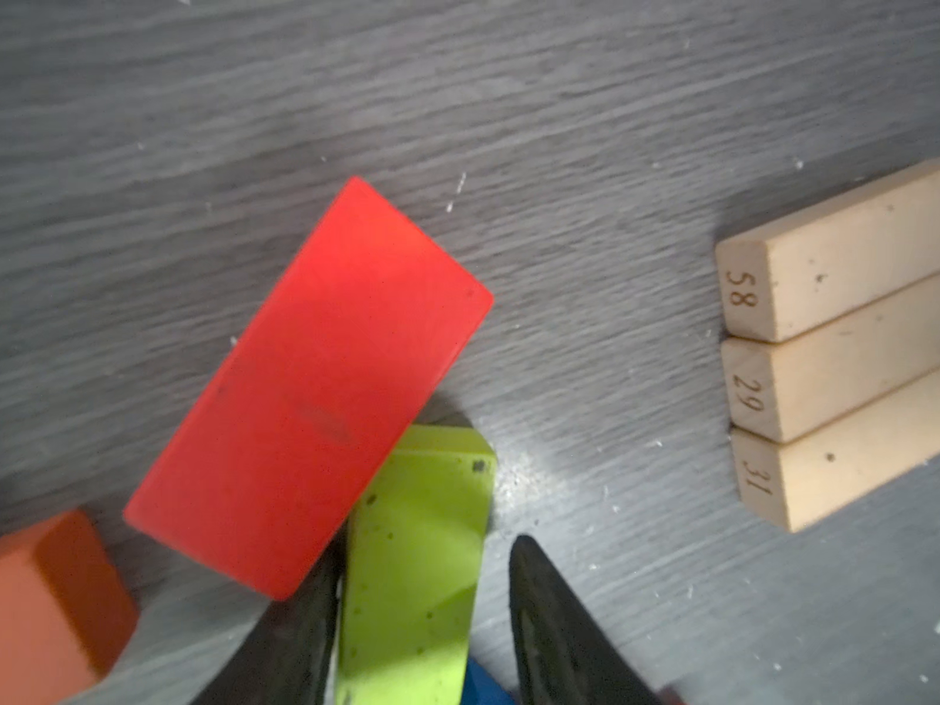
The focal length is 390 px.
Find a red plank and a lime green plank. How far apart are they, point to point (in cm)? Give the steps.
Red plank: at (369, 316), depth: about 6.1 cm
Lime green plank: at (420, 515), depth: about 7.9 cm
Offset across the image: about 3.7 cm
Depth offset = 7.9 - 6.1 = 1.8 cm
Distance = sqrt(offset across the image^2 + depth offset^2) = sqrt(3.7^2 + 1.8^2) = 4.1 cm
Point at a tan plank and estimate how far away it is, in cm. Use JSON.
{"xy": [847, 251], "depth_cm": 9.6}
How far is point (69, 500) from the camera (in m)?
0.084
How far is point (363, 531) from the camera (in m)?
0.078
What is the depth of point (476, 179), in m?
0.091
